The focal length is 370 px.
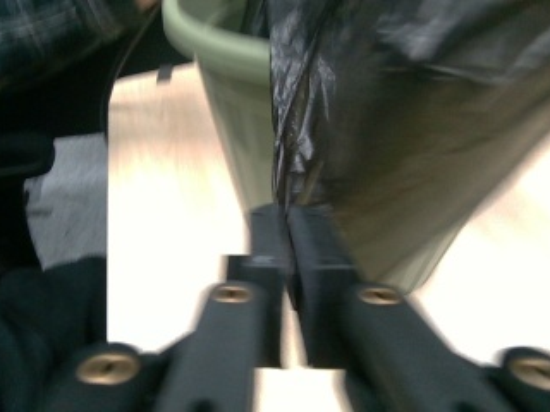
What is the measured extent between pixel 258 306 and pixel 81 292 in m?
0.399

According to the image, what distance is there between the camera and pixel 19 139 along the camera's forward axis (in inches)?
17.89

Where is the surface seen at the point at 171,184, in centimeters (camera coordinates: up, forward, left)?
(2.2, 38.2, 10.9)

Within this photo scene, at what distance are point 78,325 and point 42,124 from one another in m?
1.127

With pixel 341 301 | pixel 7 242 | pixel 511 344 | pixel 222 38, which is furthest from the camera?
pixel 7 242

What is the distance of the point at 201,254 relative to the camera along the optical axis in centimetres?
31.7

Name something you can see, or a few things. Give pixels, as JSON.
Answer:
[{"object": "bin", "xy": [234, 110]}, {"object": "bag", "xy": [397, 103]}]

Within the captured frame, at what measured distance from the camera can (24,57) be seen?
12.87 inches

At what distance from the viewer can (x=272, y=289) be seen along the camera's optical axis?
0.078 meters

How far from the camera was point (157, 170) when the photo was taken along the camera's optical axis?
0.399 meters

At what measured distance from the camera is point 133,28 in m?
0.366

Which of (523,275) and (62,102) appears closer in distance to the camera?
(523,275)

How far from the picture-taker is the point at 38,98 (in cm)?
116.7

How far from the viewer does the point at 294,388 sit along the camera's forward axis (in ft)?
0.787

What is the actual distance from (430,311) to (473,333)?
0.029 m

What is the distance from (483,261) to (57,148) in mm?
1724

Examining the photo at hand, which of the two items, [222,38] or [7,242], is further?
[7,242]

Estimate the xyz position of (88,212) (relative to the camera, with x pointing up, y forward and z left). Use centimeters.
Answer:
(-2.2, 130.3, 67.7)
